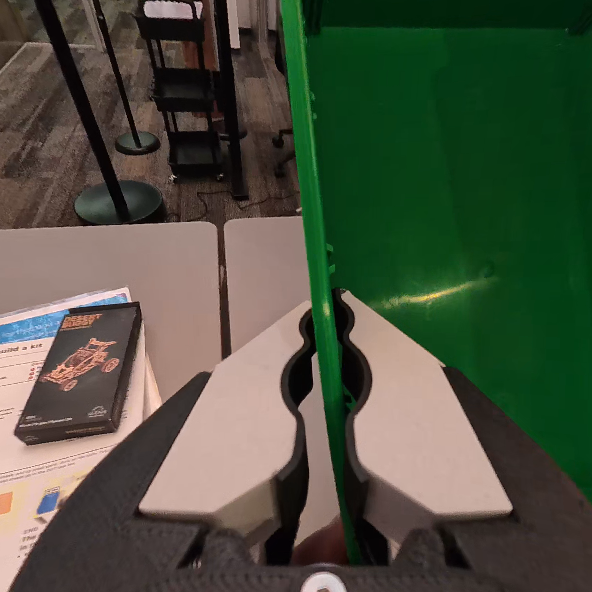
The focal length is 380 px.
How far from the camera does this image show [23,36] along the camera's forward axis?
11.409 ft

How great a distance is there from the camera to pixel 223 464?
0.069 metres

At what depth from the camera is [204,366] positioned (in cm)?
50.2

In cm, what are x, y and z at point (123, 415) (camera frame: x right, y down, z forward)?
(-19.1, 13.6, 42.9)

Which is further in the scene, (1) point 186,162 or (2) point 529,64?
(1) point 186,162

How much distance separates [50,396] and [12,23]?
13.428ft

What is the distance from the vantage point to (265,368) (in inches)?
3.74

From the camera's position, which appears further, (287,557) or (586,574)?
(287,557)

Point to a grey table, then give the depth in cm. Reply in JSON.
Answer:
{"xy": [47, 265], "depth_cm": 63.2}

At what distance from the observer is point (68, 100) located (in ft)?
9.177

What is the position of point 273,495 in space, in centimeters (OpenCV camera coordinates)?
(-0.4, 3.6, 6.6)

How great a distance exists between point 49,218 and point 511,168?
2078mm

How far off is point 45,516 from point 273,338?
1.228 feet

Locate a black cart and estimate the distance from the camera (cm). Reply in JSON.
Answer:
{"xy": [188, 80], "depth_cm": 204.8}

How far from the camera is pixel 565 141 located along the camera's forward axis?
0.209 metres

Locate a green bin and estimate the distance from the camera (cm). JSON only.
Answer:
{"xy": [461, 178], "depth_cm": 20.3}

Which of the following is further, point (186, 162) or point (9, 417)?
point (186, 162)

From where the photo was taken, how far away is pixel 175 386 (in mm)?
478

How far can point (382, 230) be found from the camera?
0.643ft
